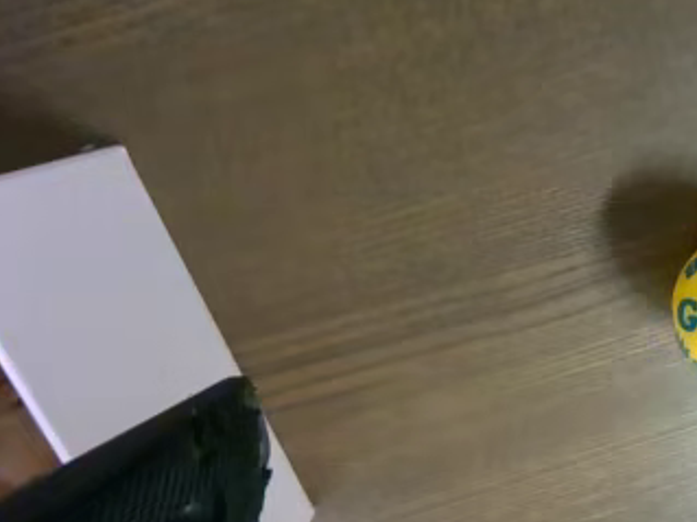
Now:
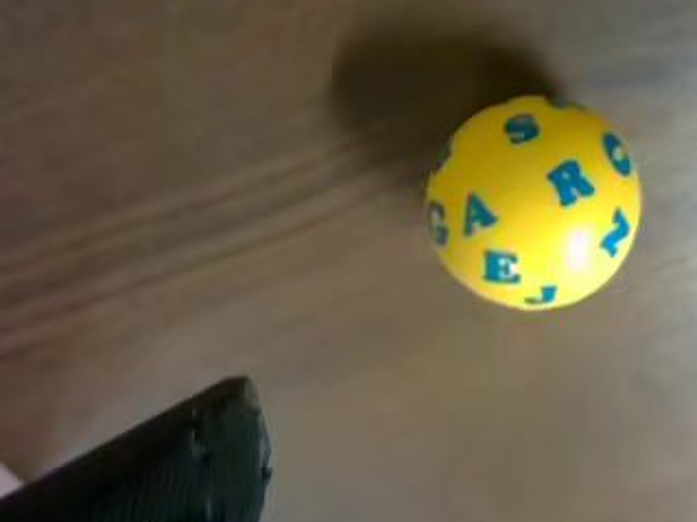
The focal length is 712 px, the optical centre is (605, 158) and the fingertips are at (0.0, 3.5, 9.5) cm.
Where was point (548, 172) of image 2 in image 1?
out of view
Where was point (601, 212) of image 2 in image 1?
out of view
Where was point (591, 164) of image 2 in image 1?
out of view
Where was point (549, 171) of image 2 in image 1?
out of view
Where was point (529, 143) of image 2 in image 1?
out of view
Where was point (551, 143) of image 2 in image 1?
out of view
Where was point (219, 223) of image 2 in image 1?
[505, 307]
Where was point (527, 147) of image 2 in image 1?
out of view
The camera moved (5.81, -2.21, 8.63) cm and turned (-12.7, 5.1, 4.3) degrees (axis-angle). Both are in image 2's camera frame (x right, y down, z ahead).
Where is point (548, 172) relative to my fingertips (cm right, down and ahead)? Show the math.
In image 1: out of view, so can't triangulate
Depth by eye ≈ 19.2 cm
Right of the camera = (x − centre x) × depth / focal length = (548 − 605) × 19.2 / 712 = -1.5 cm
Down from the camera = (y − centre y) × depth / focal length = (172 − 158) × 19.2 / 712 = 0.4 cm
From the fingertips = (right, down, depth) − fingertips = (-1.5, 0.4, 19.2) − (0.0, 3.5, 9.5) = (-1.5, -3.1, 9.7) cm
Between the fingers? no
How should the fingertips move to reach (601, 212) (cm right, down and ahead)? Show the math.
In image 1: out of view, so can't triangulate
Depth by eye ≈ 19.7 cm
Right of the camera = (x − centre x) × depth / focal length = (601 − 605) × 19.7 / 712 = -0.1 cm
Down from the camera = (y − centre y) × depth / focal length = (212 − 158) × 19.7 / 712 = 1.5 cm
From the fingertips = (right, down, depth) − fingertips = (-0.1, 1.5, 19.7) − (0.0, 3.5, 9.5) = (-0.1, -2.0, 10.2) cm
Between the fingers? no
